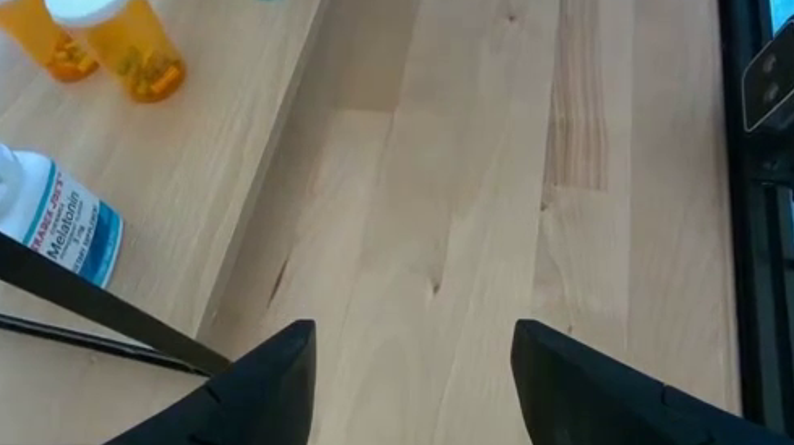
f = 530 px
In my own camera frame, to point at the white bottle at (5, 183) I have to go up.
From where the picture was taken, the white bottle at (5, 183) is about 0.200 meters away.
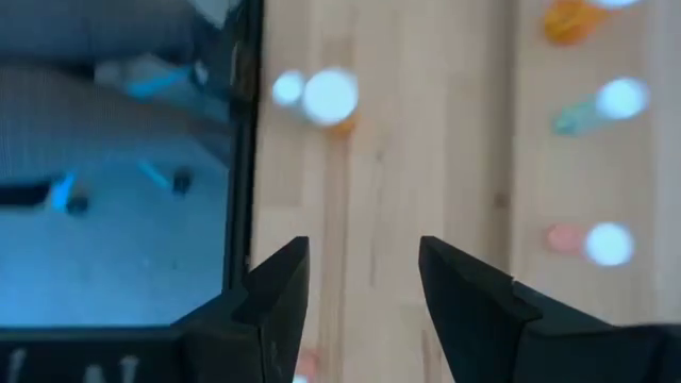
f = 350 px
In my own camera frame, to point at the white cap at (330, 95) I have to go up.
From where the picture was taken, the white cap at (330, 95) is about 0.287 meters away.
